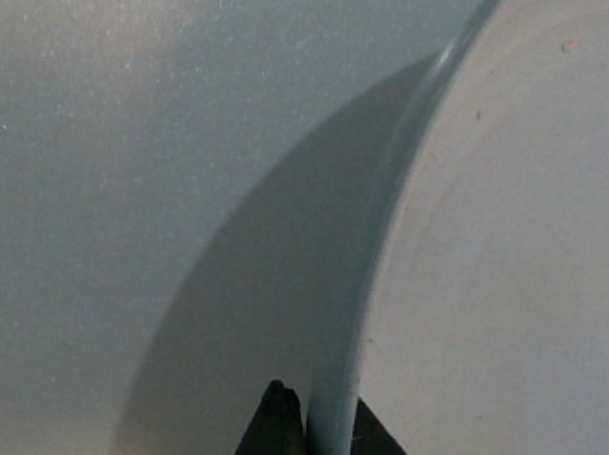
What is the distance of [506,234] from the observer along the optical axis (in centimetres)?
13.2

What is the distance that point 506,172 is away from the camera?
133mm

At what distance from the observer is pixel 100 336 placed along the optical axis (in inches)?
4.57

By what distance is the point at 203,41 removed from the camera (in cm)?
12.6

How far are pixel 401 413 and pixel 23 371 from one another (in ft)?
0.198

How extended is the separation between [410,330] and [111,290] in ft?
0.160

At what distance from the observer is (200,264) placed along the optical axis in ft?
0.405

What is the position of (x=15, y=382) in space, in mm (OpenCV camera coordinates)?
(-45, 24, 110)

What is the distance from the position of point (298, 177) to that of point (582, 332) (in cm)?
6.3

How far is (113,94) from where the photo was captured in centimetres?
11.8

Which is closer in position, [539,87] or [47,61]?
[47,61]

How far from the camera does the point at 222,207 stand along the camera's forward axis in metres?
0.126

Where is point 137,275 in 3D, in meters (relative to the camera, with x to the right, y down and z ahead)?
(-0.027, 0.008, 0.119)

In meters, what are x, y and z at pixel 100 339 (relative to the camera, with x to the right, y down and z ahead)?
(-0.033, 0.018, 0.116)

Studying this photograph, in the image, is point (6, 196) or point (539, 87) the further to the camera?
point (539, 87)

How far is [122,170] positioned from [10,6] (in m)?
0.030

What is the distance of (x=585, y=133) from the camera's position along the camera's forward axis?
5.68 inches

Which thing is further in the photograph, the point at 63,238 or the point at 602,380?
the point at 602,380

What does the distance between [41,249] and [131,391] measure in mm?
27

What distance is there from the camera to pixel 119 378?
11.7 cm

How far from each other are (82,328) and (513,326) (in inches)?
2.94
